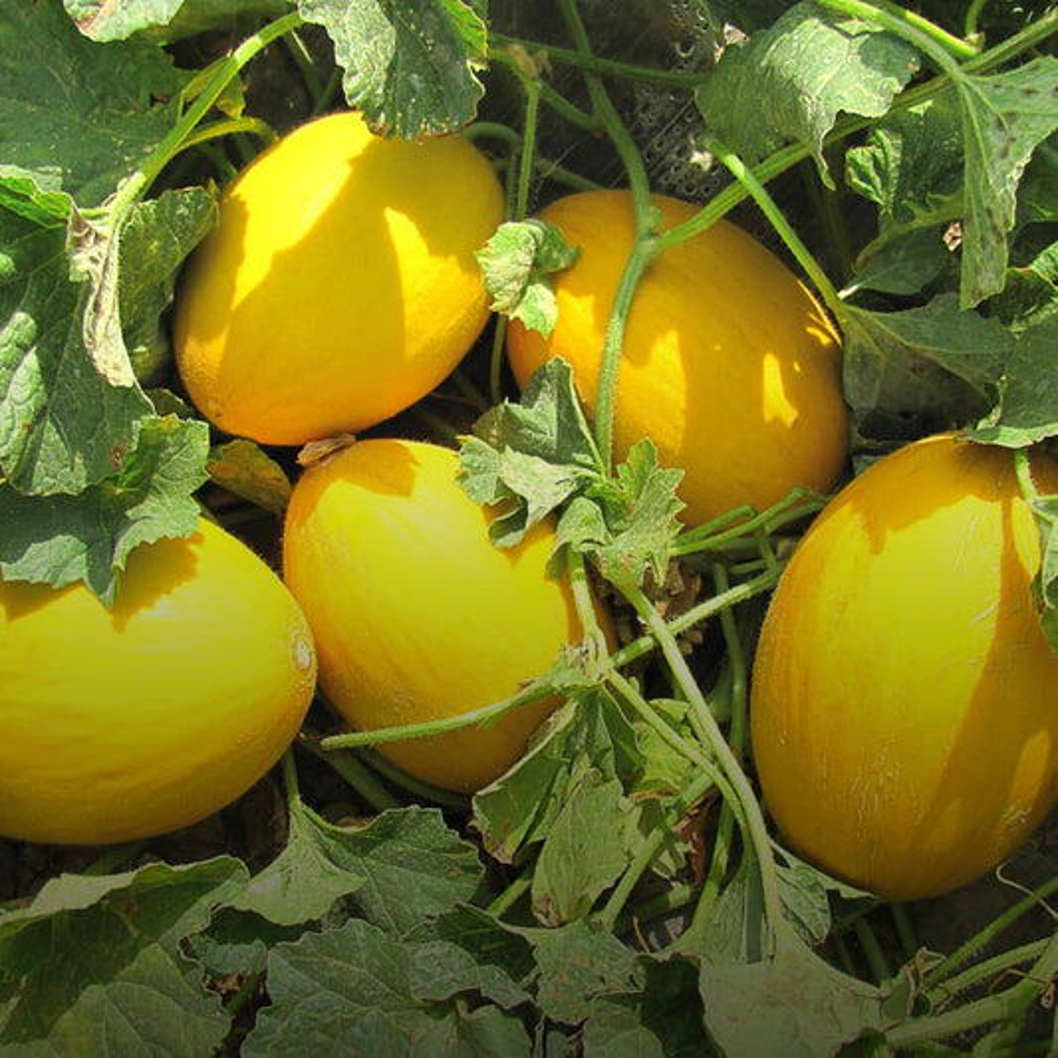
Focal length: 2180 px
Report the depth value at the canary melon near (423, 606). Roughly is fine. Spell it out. Four feet.
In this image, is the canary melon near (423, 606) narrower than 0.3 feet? No.
